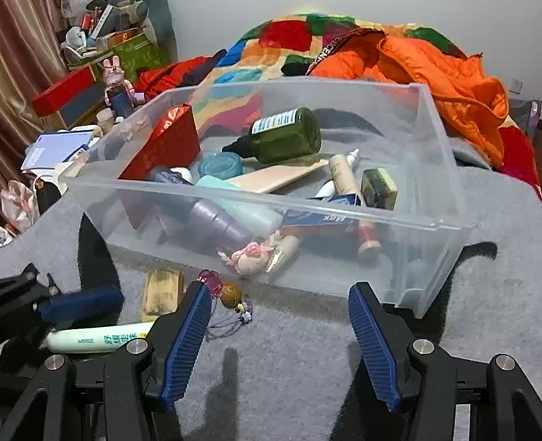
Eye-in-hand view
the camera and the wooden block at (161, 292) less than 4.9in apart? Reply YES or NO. NO
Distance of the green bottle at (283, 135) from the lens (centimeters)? 23.4
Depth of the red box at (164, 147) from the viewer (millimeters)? 249
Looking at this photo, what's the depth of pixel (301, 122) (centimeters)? 22.5
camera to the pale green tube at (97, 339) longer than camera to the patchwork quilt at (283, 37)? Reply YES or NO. NO
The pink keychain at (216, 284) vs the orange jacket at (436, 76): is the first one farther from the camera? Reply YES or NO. NO
